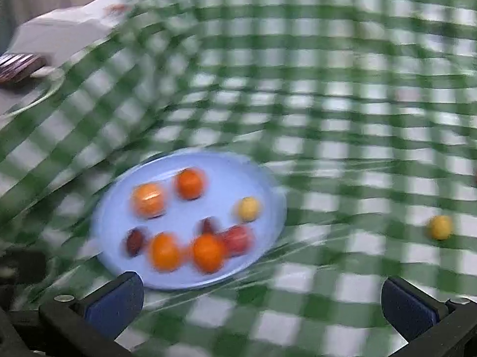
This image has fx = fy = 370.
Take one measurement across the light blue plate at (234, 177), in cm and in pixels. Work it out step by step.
Actual size ≈ 20.0 cm
Opposite edges: (100, 251), (278, 188)
Size in pixels = √((278 − 100)² + (251 − 188)²) = 189 px
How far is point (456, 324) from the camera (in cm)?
7.6
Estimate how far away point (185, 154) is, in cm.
45.2
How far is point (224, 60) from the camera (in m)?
0.67
